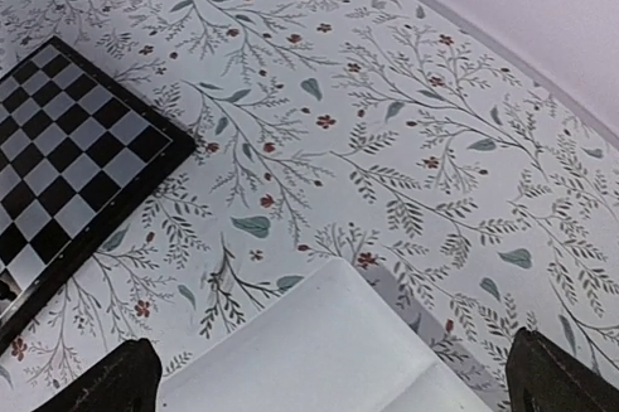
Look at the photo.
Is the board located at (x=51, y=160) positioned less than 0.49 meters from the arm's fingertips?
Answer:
yes
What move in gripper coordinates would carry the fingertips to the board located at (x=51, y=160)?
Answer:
0.263 meters left, 0.077 meters down and 0.253 meters forward
